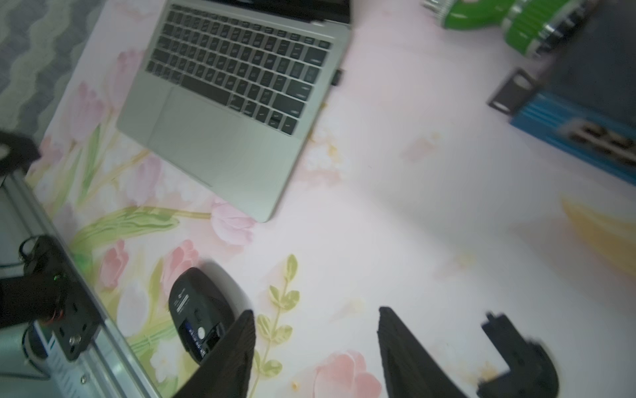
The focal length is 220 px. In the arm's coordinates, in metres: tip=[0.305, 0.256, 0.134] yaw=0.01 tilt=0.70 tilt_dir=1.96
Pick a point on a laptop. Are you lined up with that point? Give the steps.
Laptop: at (235, 76)
Spot straight below the gripper: (354, 275)
Gap right in the image ≈ -0.140 m
Gap up in the image ≈ 0.214 m
Image right, in the arm's axes = (cos(yaw), sin(yaw)) = (cos(0.01), sin(0.01)) = (1.000, 0.010)
Image up, in the arm's axes = (-sin(yaw), cos(yaw)) = (-0.010, 1.000)
Move = gap right · image right + gap up · image up = -0.140 · (1.000, 0.010) + 0.214 · (-0.010, 1.000) = (-0.142, 0.213) m
New position = tip + move = (0.305, 0.256) + (-0.142, 0.213) = (0.163, 0.469) m
Length of the move = √((-0.142)² + 0.213²) = 0.256 m
Lined up (within 0.02 m)? 0.256 ≥ 0.02, so no
